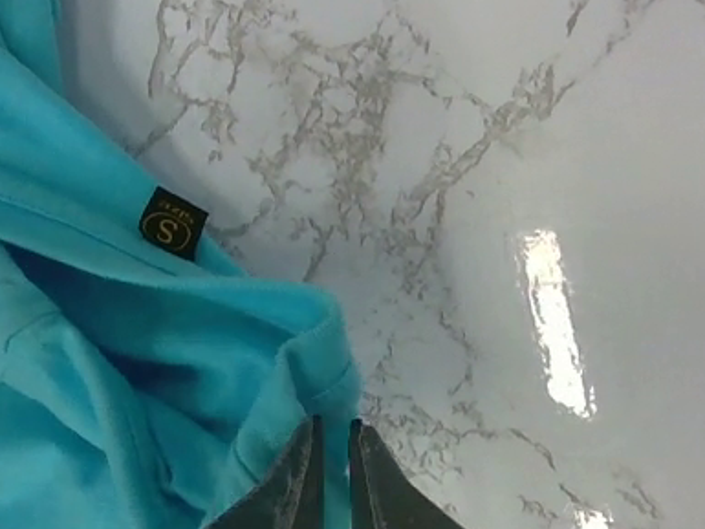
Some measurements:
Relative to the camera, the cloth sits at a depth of 19cm.
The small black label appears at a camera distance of 20cm.
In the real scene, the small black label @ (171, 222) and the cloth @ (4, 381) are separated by 6cm, point to point.
